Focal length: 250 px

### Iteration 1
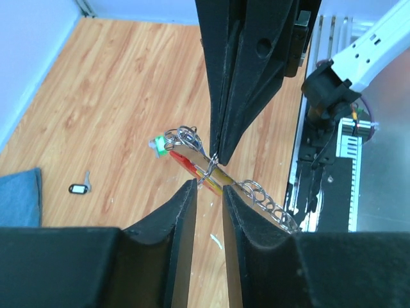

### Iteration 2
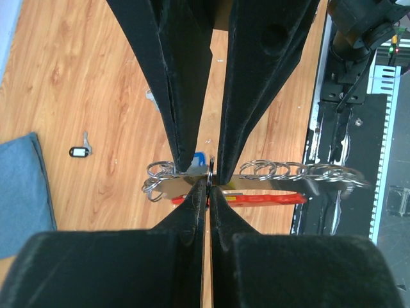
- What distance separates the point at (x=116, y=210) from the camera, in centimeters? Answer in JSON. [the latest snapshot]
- {"value_cm": 49.6}

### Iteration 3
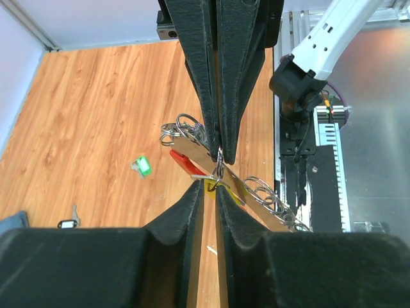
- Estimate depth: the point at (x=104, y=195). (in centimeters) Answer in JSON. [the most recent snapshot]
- {"value_cm": 56.2}

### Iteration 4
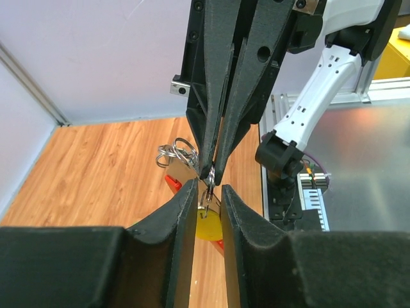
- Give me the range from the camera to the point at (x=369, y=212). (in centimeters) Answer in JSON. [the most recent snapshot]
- {"value_cm": 52.1}
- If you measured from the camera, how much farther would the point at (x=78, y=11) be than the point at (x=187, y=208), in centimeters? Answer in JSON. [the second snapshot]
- {"value_cm": 47.5}
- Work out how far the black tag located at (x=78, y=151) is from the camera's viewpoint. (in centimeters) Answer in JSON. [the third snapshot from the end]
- {"value_cm": 52.4}
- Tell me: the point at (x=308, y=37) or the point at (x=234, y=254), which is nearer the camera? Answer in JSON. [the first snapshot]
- {"value": "point at (x=234, y=254)"}
